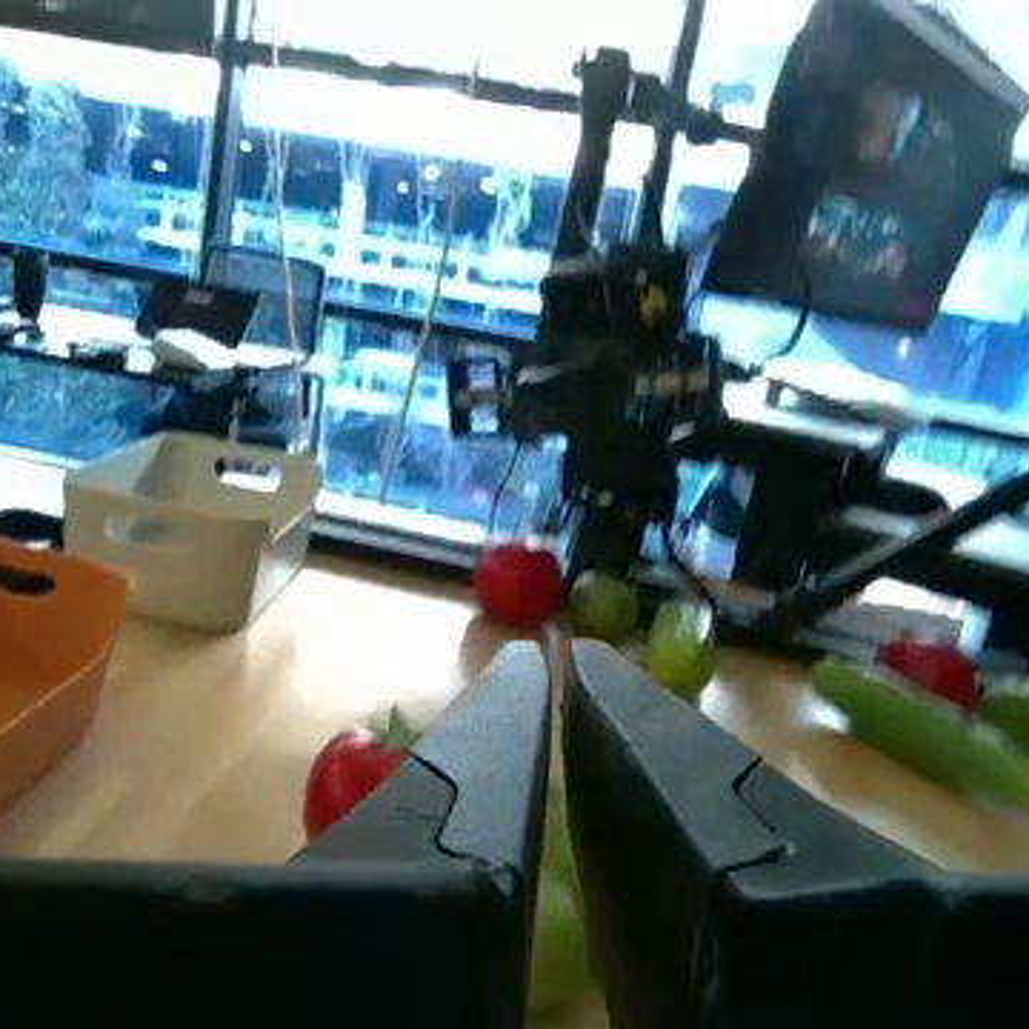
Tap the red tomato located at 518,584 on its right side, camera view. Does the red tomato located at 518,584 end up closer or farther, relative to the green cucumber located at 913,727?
farther

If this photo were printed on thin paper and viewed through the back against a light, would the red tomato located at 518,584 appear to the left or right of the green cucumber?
right

